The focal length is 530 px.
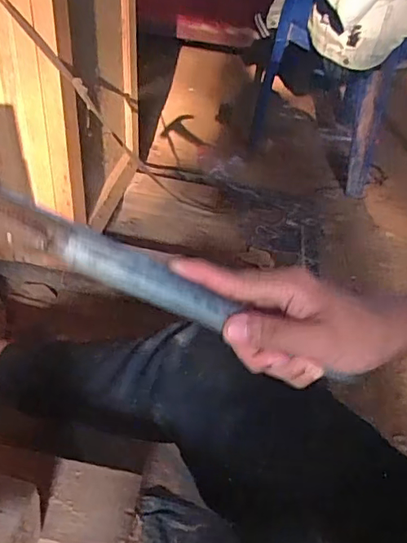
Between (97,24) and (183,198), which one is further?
(183,198)

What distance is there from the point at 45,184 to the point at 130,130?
0.430 metres

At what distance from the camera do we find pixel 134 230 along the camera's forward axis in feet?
4.336

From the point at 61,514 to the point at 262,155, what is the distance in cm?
137.0

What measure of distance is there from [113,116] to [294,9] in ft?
2.179

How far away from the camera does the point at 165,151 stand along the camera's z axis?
64.18 inches

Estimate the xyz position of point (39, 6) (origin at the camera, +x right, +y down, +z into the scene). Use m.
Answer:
(-0.233, -0.378, 0.732)

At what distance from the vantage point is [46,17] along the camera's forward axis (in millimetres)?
744

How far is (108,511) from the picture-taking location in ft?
2.285

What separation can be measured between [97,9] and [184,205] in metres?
0.493

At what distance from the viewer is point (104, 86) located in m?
1.068

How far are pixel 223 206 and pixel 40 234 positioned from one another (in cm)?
107.8

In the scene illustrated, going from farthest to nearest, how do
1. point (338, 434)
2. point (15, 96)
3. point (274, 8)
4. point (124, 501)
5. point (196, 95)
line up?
point (196, 95) → point (274, 8) → point (15, 96) → point (124, 501) → point (338, 434)

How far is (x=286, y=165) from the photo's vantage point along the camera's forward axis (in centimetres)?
180.0

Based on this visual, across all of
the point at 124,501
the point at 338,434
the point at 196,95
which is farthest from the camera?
the point at 196,95

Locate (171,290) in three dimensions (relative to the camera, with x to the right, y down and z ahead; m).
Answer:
(-0.019, 0.011, 0.317)

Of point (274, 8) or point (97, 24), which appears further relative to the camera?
point (274, 8)

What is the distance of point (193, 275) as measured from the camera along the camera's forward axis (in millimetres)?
333

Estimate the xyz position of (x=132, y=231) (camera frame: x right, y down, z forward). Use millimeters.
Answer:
(-179, -102, 1319)

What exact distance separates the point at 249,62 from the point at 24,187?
156.3 centimetres

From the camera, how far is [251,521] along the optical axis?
54.5cm

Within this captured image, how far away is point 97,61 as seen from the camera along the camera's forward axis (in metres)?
1.095
